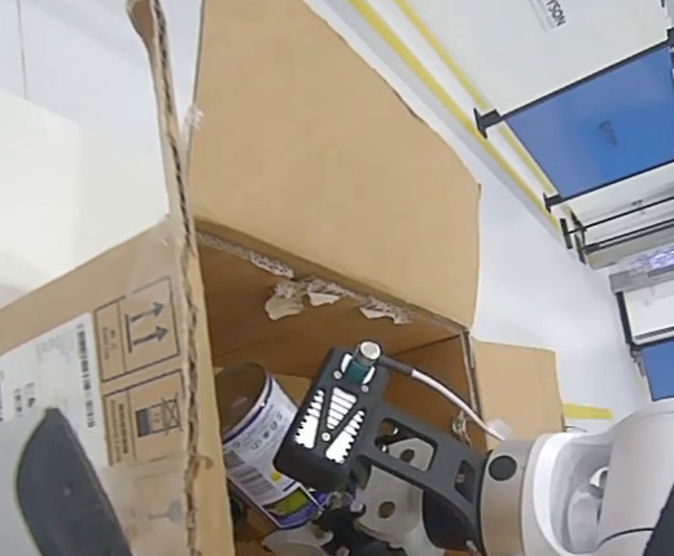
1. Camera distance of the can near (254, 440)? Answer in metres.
approximately 0.34 m
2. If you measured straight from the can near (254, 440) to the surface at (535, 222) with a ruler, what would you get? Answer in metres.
approximately 4.41 m
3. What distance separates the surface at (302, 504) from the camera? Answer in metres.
approximately 0.36 m
